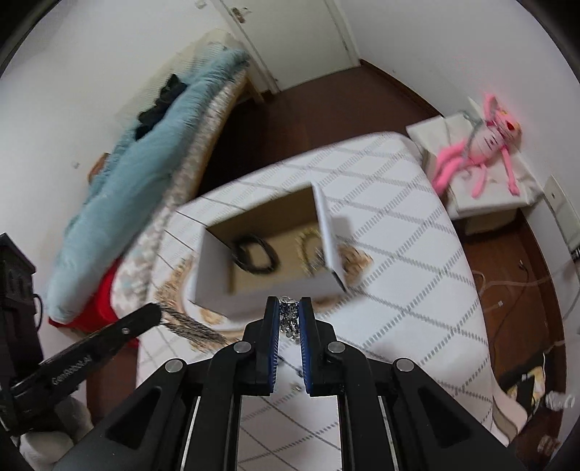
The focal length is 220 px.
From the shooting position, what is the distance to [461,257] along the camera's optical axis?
0.203 metres

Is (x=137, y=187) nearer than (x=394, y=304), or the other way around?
(x=394, y=304)

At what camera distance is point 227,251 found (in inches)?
13.64

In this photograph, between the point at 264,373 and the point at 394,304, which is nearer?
the point at 264,373

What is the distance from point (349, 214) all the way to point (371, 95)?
1.420 meters

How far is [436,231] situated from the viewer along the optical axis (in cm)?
23.2

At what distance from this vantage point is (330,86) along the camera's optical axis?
4.884 ft

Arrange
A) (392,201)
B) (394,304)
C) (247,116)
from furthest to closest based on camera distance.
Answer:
(247,116) > (392,201) > (394,304)

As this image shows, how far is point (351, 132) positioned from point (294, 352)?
116.0 cm

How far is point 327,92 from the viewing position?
1.440 meters

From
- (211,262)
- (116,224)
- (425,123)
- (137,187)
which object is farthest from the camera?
(425,123)

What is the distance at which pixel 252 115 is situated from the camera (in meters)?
1.725

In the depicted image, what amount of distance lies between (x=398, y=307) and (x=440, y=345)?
67 mm

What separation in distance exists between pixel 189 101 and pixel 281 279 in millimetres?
1012

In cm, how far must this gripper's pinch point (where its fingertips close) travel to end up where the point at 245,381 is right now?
6.8

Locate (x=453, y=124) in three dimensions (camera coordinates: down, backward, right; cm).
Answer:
(-43.4, -54.2, 58.7)

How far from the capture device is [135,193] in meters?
0.490

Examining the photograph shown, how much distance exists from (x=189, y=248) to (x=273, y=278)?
8.45 inches

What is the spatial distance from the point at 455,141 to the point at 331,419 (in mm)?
830

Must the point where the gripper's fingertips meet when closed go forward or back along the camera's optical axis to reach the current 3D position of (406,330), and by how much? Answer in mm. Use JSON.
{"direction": "forward", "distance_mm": 70}

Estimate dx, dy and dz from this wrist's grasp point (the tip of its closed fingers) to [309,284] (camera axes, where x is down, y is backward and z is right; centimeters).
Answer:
(0.1, -8.7, 1.9)

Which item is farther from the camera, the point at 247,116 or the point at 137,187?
the point at 247,116

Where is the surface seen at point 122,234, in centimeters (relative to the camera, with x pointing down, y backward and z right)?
(-3.2, -46.4, -43.1)

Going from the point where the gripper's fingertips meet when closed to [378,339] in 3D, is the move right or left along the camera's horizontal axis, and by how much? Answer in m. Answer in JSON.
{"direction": "right", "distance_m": 0.094}

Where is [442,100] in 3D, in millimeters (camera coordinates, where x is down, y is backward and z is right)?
(-684, -688, 718)

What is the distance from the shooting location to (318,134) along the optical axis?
1.177 metres

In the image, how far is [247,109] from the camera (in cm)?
187.2
